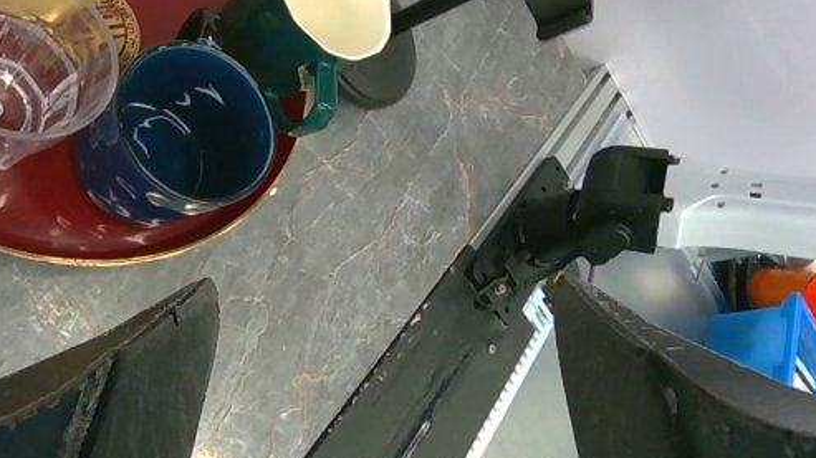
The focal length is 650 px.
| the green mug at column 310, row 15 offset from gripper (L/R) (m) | 0.045 to the left |
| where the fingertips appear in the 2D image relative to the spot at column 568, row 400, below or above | above |
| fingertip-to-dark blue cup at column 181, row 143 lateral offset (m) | 0.130 to the left |
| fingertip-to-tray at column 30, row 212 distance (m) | 0.279 |
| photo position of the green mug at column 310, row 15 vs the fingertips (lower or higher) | higher |
